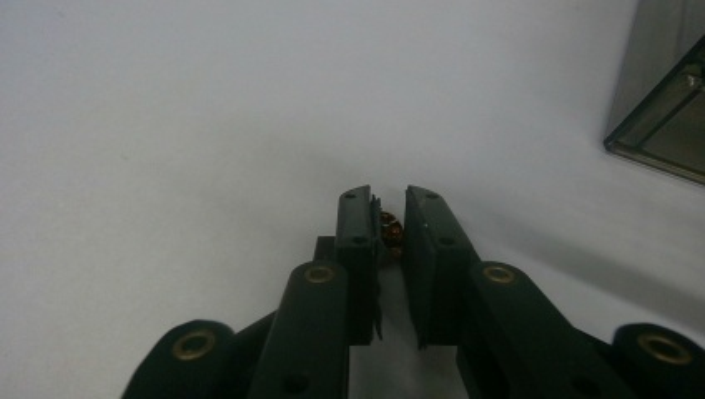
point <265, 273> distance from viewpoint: 11.1 cm
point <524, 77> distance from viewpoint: 14.9 cm
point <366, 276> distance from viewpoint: 7.6 cm
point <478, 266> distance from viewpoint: 7.1 cm
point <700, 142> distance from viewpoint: 10.9 cm
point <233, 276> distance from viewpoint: 11.0 cm
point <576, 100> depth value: 14.2 cm
